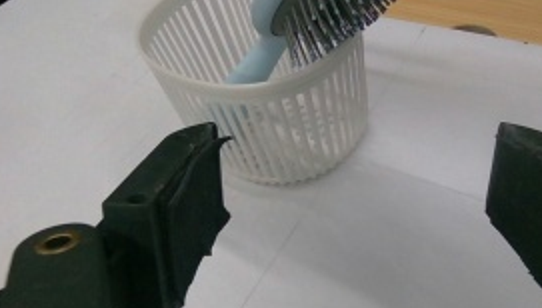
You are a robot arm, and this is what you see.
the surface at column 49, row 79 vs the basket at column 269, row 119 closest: basket at column 269, row 119
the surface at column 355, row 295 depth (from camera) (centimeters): 22.5
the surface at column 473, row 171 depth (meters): 0.252
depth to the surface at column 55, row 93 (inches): 16.4
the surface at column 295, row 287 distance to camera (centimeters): 23.7
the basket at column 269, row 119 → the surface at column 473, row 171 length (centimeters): 12.9
